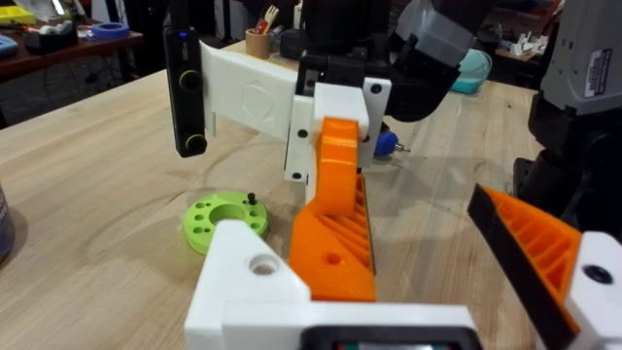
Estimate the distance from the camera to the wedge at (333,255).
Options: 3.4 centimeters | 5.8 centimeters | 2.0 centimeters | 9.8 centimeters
9.8 centimeters
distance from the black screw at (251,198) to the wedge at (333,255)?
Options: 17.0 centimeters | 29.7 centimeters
29.7 centimeters
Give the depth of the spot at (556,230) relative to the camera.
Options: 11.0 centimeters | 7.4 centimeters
11.0 centimeters
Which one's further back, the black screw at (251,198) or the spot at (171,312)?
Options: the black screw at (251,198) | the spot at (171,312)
the black screw at (251,198)
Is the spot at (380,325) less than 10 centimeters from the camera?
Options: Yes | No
Yes
